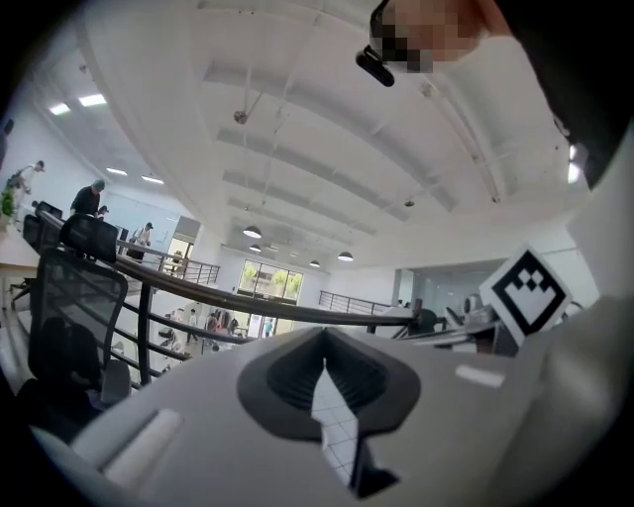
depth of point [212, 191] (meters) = 3.66
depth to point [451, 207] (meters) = 3.13
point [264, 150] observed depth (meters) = 2.78
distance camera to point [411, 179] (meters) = 2.78
